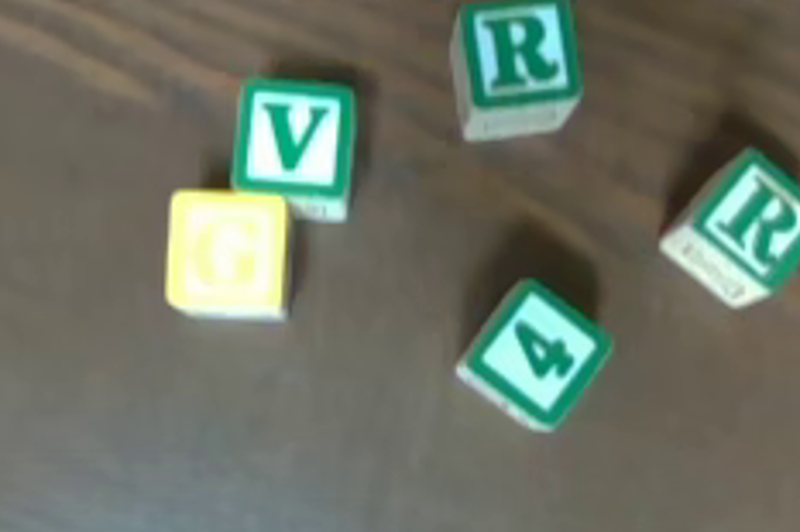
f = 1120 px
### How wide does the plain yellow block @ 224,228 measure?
About 3.0 centimeters.

